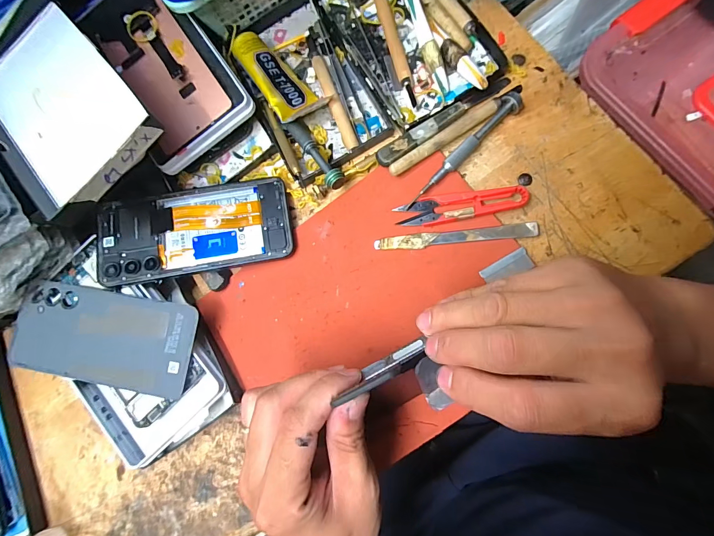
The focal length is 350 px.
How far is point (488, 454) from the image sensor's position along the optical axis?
0.40 m

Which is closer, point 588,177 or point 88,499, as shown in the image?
point 588,177

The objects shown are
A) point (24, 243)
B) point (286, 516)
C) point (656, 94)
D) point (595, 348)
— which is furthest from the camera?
point (656, 94)

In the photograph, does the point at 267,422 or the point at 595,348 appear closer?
the point at 595,348

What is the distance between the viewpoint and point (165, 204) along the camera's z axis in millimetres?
312

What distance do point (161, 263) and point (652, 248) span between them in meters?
0.39

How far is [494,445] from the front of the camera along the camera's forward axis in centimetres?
40.2

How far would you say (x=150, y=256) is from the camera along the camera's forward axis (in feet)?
0.98

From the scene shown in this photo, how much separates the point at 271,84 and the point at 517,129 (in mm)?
218

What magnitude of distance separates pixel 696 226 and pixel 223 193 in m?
0.38

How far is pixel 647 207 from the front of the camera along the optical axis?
27.1 centimetres

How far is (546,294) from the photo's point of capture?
169 mm

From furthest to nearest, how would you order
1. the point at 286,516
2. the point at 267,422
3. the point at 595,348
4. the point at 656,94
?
1. the point at 656,94
2. the point at 267,422
3. the point at 286,516
4. the point at 595,348

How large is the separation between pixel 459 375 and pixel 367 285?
13.3cm

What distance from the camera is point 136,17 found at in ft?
1.04

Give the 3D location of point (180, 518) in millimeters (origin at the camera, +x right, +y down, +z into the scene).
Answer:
(-150, 212, 299)

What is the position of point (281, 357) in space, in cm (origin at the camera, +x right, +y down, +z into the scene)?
(-6.5, 7.7, 30.2)

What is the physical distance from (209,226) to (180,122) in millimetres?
92

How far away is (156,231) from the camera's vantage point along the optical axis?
1.007 ft

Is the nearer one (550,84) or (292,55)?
(550,84)

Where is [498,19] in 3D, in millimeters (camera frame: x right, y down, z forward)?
(126, -221, 313)

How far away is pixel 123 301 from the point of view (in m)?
0.30

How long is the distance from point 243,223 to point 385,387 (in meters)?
0.18
